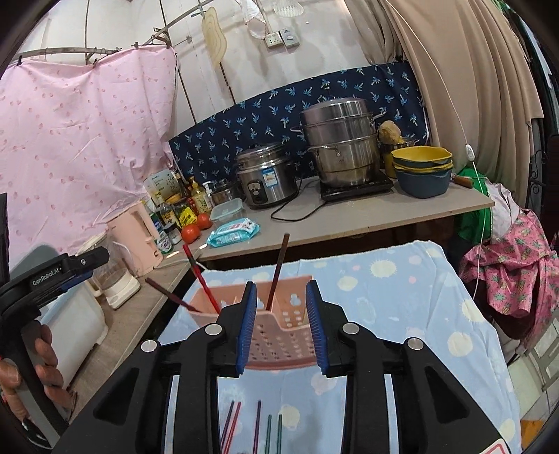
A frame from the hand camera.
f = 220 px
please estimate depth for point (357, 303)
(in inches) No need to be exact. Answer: It's 15 inches away.
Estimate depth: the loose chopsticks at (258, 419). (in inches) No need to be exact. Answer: 9 inches from the camera.
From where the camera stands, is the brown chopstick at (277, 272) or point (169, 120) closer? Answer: the brown chopstick at (277, 272)
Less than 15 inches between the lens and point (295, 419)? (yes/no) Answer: Yes
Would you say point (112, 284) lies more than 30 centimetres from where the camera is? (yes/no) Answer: Yes
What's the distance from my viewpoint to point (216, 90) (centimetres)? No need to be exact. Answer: Looks like 104 centimetres.
